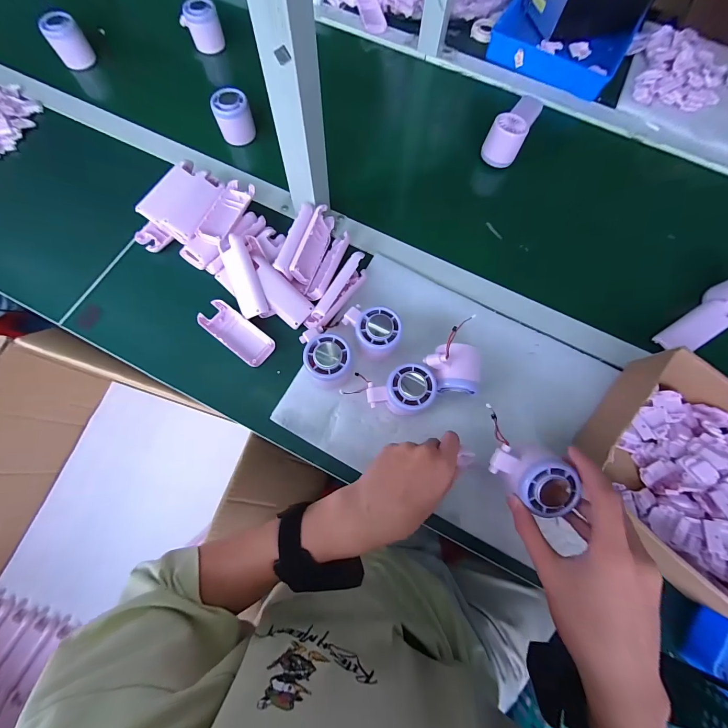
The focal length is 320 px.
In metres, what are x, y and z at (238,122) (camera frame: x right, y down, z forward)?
(-0.201, -0.388, 0.520)

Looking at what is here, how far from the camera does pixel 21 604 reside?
602mm

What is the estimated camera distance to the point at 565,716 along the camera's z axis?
10.31 inches

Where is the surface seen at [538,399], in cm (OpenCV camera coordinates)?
(22.4, 4.5, 41.7)

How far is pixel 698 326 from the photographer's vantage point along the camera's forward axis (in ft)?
1.490

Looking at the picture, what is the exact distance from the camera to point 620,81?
63.0 cm

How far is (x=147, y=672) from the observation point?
187mm

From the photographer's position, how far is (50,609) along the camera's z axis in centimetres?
60.3

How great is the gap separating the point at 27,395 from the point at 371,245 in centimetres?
65.6

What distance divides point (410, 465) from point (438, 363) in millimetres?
121

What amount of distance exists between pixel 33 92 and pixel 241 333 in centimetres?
61.7

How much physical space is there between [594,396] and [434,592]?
0.345 m

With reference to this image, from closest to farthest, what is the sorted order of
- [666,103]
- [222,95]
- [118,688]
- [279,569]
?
1. [118,688]
2. [279,569]
3. [222,95]
4. [666,103]

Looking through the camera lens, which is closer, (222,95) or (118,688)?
(118,688)

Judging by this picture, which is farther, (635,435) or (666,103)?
(666,103)

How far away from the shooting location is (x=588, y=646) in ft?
0.755

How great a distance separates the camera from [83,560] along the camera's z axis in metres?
0.647

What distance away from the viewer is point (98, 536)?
66.5 centimetres

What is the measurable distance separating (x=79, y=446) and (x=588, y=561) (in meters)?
0.895

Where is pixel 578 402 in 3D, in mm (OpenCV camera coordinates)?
(276, 50, 418)

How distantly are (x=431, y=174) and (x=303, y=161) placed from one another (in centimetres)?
55.5

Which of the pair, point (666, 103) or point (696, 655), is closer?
point (696, 655)

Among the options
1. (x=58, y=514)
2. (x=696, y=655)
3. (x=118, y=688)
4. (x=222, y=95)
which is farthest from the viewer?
(x=58, y=514)
